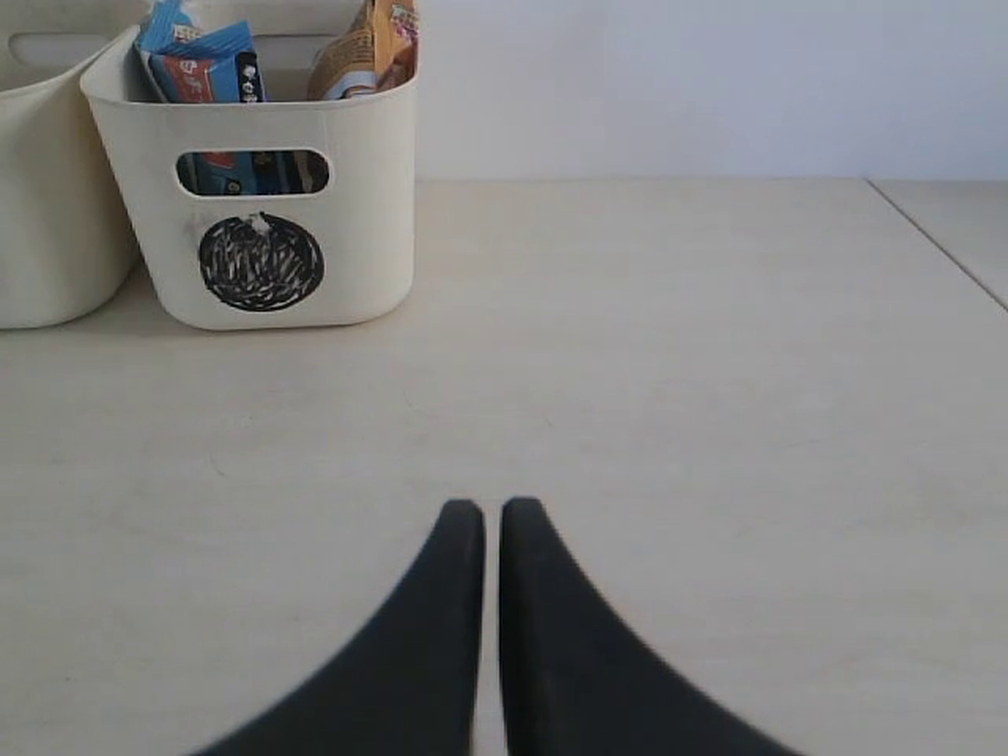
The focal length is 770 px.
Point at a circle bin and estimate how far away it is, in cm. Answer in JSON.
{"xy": [344, 237], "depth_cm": 44.0}
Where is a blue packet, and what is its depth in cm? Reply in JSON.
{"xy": [194, 66], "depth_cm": 45.3}
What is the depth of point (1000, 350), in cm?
47.6
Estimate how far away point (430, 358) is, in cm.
46.0
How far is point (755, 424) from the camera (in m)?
0.42
